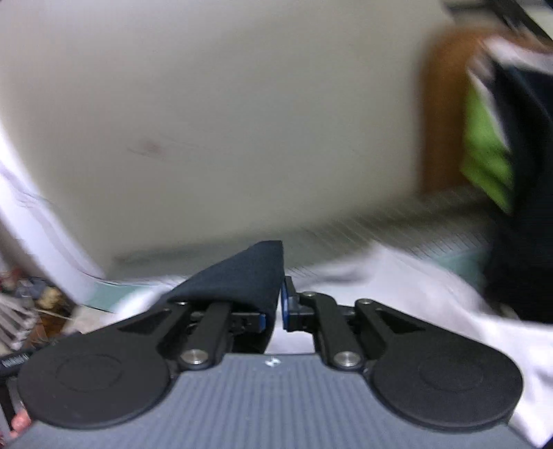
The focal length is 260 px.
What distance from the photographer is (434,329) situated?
63mm

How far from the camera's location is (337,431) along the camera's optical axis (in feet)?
0.113

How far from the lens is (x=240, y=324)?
3.48 inches

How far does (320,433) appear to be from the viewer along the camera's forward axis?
0.034m

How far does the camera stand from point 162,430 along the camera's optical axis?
0.105ft

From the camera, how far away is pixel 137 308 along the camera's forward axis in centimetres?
27.0

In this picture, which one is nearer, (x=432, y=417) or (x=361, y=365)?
(x=432, y=417)

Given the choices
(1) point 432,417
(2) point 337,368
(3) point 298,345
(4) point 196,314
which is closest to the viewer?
(1) point 432,417

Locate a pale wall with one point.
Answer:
(241,120)

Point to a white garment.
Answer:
[398, 276]

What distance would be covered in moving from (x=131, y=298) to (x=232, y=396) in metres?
0.314

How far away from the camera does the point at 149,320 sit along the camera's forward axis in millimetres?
74

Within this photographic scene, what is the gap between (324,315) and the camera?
8.1cm

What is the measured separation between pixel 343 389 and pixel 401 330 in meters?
0.036

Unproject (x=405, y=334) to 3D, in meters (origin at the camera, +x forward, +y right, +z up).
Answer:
(0.062, 0.037, -0.031)

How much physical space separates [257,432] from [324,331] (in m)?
0.039

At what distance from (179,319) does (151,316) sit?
1.1 centimetres

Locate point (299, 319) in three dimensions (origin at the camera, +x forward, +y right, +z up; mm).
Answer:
(93, 8, -35)

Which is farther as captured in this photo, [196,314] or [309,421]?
[196,314]
